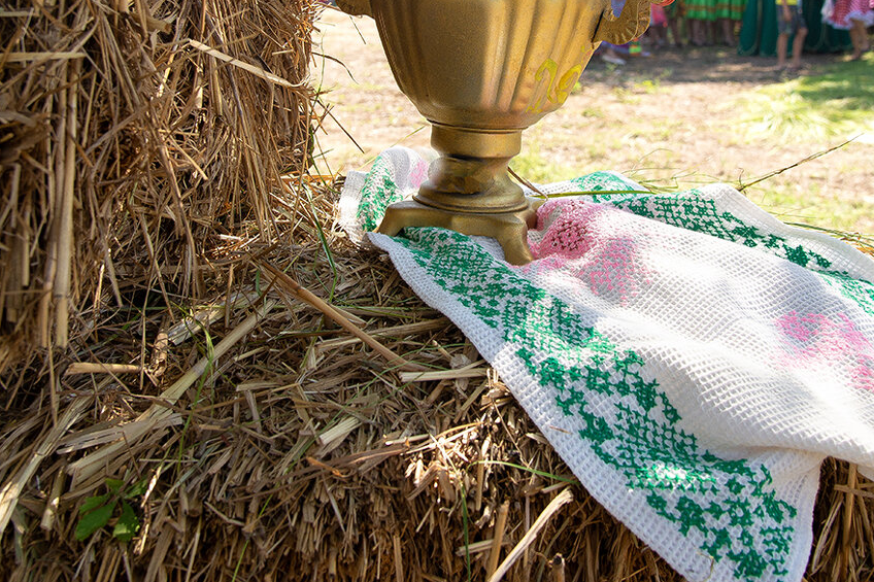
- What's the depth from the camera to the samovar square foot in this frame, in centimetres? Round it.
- 117cm
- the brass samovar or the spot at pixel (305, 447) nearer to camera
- the spot at pixel (305, 447)
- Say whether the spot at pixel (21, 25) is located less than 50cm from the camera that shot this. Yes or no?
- no
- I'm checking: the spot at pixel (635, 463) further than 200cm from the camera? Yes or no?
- no
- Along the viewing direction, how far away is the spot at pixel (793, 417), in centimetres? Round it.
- 90cm
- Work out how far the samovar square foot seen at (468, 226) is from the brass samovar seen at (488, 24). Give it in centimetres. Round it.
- 21cm
